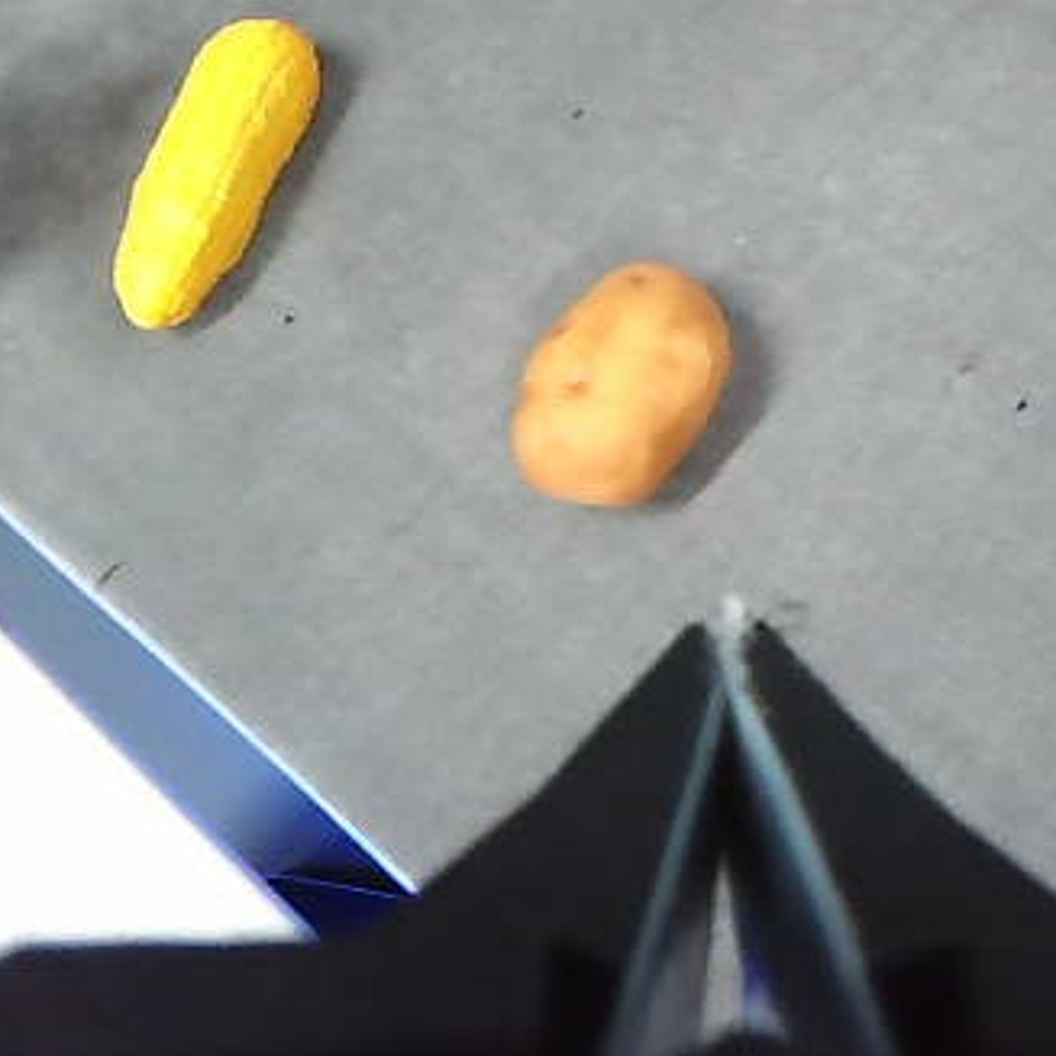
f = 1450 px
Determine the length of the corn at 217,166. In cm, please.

13.0

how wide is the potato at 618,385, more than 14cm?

Nope

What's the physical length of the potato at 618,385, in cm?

8.8

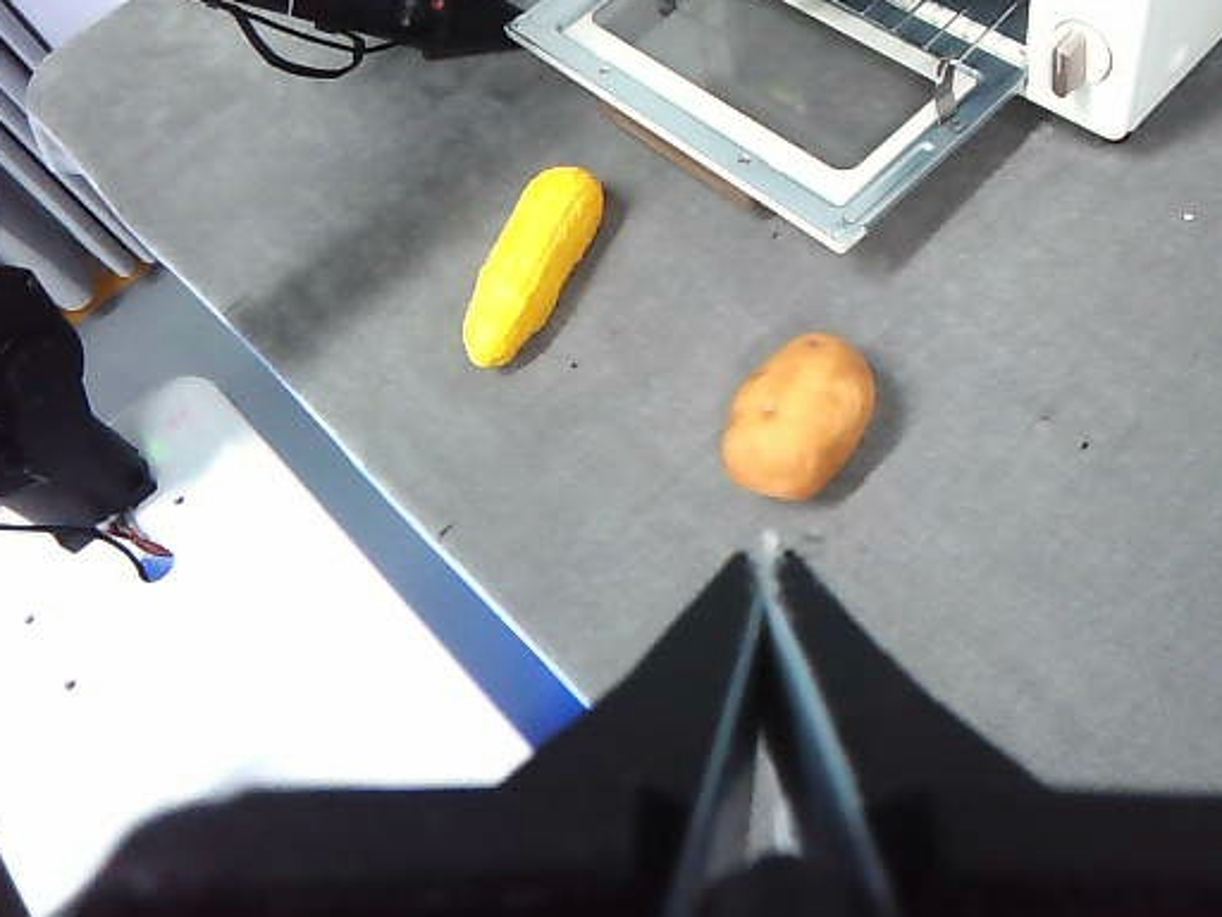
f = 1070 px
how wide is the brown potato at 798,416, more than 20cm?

Nope

